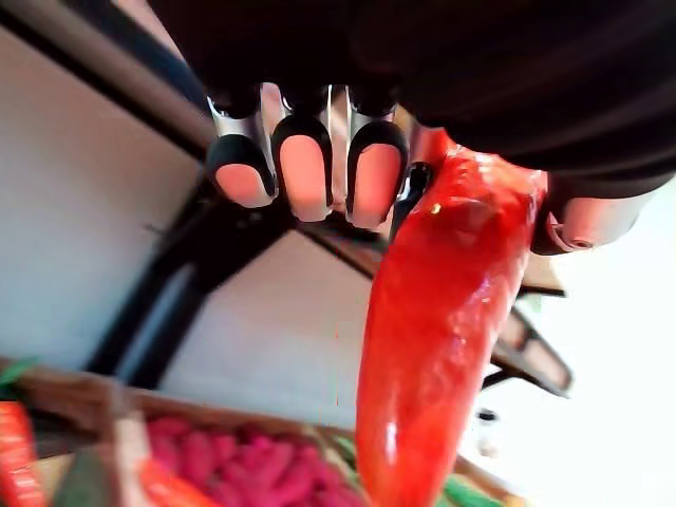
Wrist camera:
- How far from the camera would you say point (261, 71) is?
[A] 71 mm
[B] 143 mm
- A
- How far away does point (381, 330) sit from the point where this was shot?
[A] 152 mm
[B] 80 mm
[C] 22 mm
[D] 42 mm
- B
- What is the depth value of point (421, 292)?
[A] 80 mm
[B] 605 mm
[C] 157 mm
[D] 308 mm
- A
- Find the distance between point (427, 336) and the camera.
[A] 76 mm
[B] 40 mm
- A
